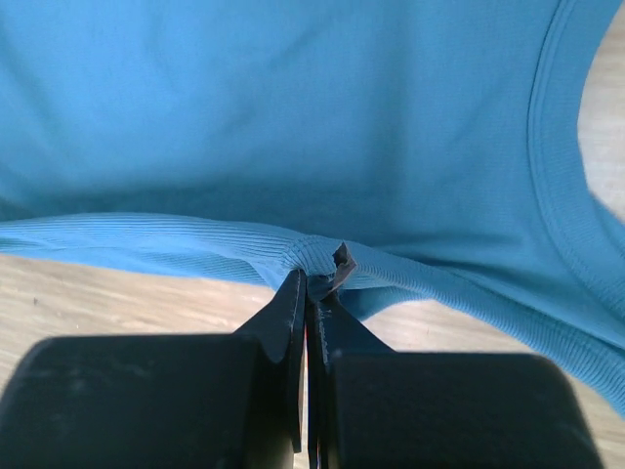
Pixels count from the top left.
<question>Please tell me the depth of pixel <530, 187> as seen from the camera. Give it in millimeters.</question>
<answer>About 164 millimeters</answer>
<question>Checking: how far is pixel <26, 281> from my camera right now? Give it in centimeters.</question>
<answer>About 31.8 centimeters</answer>
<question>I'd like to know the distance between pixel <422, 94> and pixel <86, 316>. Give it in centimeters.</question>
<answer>About 30.0 centimeters</answer>
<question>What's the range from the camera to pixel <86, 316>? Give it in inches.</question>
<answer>About 12.1 inches</answer>
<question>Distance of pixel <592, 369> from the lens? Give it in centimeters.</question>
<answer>About 17.4 centimeters</answer>
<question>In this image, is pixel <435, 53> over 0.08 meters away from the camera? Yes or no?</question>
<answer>Yes</answer>
